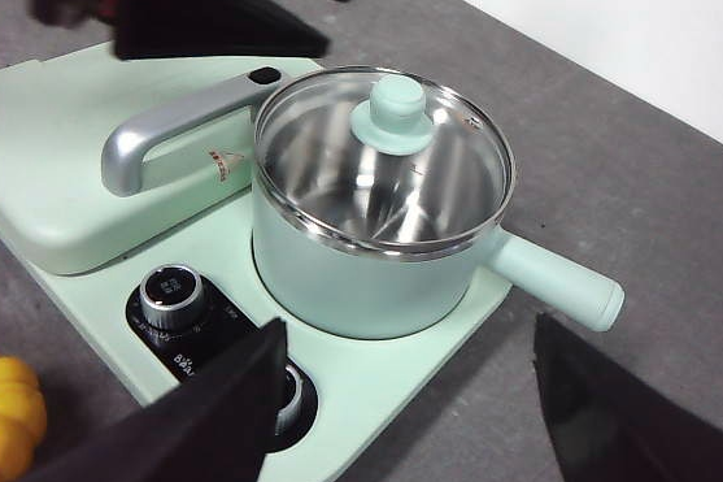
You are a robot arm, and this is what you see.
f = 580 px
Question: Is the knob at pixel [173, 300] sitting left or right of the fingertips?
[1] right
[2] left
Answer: 2

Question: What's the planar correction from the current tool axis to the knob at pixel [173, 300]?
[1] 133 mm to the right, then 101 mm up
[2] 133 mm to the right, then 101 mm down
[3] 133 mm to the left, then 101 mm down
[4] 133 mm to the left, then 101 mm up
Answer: 3

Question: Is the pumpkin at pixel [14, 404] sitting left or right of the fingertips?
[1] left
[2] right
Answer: 1

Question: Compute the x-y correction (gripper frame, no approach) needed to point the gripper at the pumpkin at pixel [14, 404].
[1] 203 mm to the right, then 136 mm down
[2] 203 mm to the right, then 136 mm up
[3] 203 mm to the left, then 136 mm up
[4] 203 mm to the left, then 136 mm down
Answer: 4

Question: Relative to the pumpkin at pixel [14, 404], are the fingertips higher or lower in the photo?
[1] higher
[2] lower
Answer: 1

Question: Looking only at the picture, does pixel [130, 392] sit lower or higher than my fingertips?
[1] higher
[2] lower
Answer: 2

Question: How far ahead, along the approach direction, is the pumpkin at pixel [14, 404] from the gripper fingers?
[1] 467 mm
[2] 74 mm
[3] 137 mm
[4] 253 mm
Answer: 3

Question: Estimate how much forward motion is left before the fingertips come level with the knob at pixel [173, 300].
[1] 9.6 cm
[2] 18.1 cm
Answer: 2

